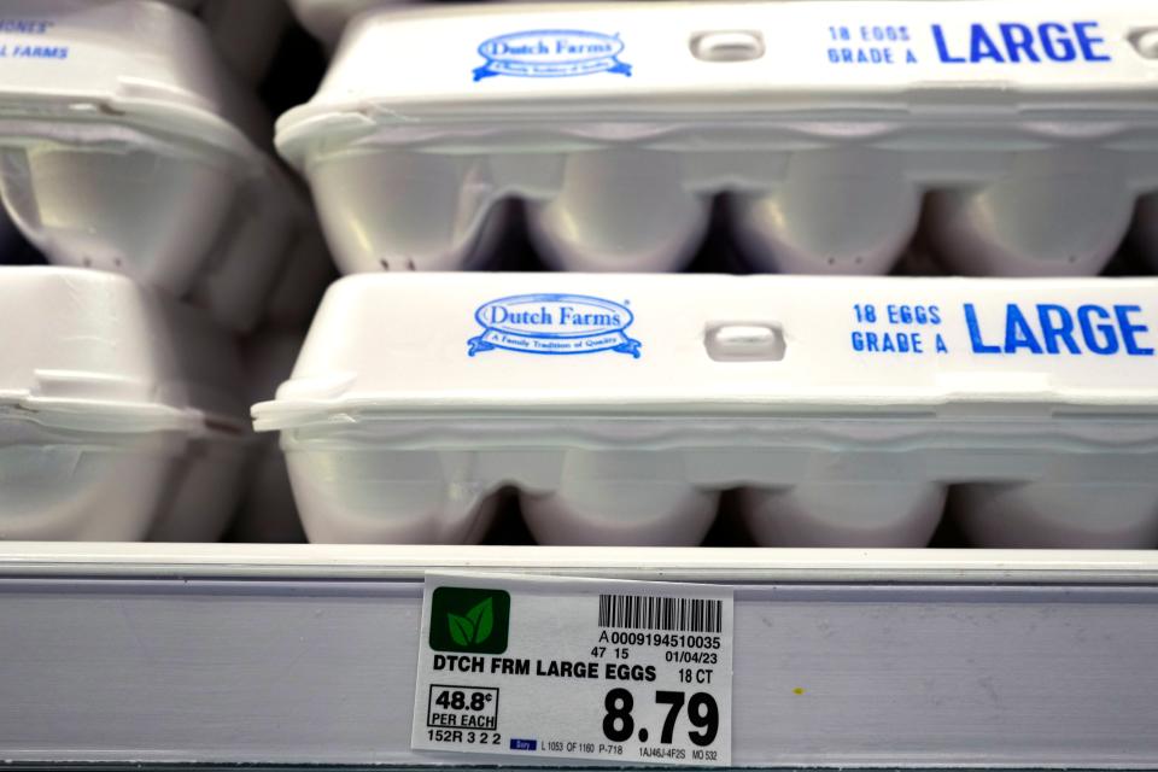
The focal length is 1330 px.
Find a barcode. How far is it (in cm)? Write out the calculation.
Position in the image: (660, 613)
Edges: (600, 609), (723, 616)
Span in the image = sqrt((723 - 600)^2 + (616 - 609)^2) = 123 px
Real span ≈ 2.6 cm
Distance from the camera = focal length * real span / span in the image = 1330 * 2.6 / 123 = 28.1 cm
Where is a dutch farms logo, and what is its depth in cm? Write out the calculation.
Position in the image: (554, 326)
Edges: (475, 320), (629, 326)
Span in the image = sqrt((629 - 475)^2 + (326 - 320)^2) = 154 px
Real span ≈ 3.7 cm
Distance from the camera = focal length * real span / span in the image = 1330 * 3.7 / 154 = 32.0 cm
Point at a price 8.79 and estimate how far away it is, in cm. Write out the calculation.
Position in the image: (676, 708)
Edges: (603, 715), (719, 718)
Span in the image = sqrt((719 - 603)^2 + (718 - 715)^2) = 116 px
Real span ≈ 2.4 cm
Distance from the camera = focal length * real span / span in the image = 1330 * 2.4 / 116 = 27.5 cm
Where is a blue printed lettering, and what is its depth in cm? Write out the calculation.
Position in the image: (1023, 44)
Edges: (934, 44), (1105, 41)
Span in the image = sqrt((1105 - 934)^2 + (44 - 41)^2) = 171 px
Real span ≈ 4.4 cm
Distance from the camera = focal length * real span / span in the image = 1330 * 4.4 / 171 = 34.2 cm
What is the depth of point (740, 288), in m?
0.328
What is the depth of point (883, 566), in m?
0.278
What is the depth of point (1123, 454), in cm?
31.5
